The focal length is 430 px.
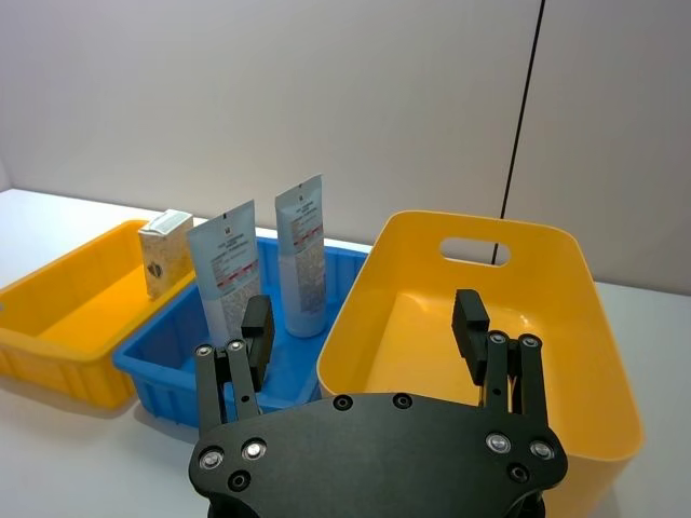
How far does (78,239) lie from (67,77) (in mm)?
273

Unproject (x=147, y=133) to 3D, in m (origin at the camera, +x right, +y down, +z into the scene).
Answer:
(-0.335, -0.208, 0.706)

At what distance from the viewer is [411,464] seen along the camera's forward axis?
10.5 centimetres

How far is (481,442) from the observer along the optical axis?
4.26 inches

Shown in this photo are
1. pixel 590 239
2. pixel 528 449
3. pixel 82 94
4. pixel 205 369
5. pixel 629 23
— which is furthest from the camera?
pixel 82 94

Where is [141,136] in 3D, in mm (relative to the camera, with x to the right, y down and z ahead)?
(-347, -205, 712)

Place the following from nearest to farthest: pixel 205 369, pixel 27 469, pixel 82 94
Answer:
pixel 205 369, pixel 27 469, pixel 82 94

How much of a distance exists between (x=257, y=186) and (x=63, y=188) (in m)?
0.433

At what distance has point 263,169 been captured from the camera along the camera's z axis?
67.5 centimetres

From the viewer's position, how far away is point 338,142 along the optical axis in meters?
0.618

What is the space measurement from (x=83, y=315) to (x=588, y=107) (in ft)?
2.145

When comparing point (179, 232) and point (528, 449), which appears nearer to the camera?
point (528, 449)

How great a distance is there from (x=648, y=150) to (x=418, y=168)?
0.280 m

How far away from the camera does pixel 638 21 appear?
45.4 cm

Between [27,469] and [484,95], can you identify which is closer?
[27,469]

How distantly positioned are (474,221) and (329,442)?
1.035ft

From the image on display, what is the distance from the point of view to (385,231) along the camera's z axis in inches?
15.48

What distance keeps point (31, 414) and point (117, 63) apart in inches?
20.85

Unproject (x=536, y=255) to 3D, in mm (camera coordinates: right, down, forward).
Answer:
(171, -2, 384)

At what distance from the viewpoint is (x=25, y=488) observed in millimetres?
331

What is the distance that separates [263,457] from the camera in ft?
0.356

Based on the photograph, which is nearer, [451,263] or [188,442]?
[188,442]

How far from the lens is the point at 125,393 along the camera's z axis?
0.393 m
